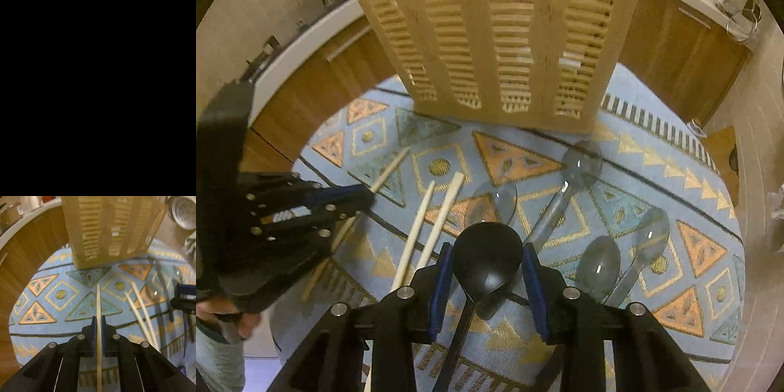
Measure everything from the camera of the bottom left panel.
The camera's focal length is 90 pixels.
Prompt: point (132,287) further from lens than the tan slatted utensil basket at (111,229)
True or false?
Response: True

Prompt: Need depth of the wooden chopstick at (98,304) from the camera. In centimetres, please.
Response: 14.1cm

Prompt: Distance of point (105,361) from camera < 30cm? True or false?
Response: True

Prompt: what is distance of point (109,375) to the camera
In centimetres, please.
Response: 9.7cm

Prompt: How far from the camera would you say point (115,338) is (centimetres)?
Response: 7.7cm

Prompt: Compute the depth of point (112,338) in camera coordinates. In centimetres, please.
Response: 7.8cm

